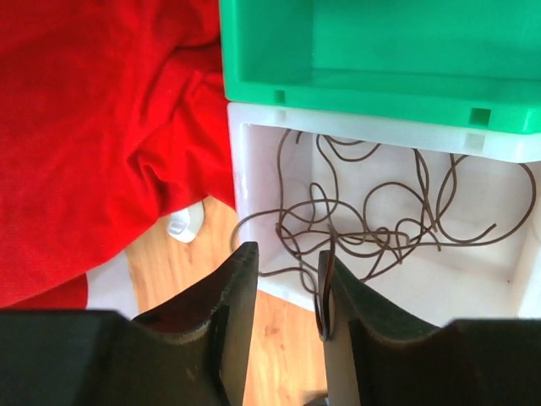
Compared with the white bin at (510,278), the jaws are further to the left in the image.
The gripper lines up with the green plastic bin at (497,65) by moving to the right.
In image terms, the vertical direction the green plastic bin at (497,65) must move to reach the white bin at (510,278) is down.
